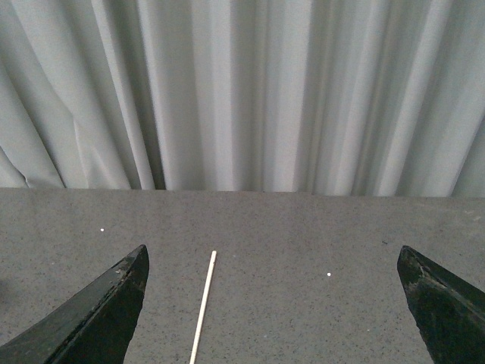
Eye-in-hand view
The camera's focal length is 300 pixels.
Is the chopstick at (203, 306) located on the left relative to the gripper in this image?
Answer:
Yes.
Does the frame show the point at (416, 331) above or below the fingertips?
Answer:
Below.
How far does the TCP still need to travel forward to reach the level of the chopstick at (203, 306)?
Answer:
7.8 inches.
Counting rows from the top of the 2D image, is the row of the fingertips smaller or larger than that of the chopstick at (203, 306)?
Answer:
Smaller.
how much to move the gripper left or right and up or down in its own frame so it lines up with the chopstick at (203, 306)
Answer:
Left 2.5 inches, down 11.1 inches.
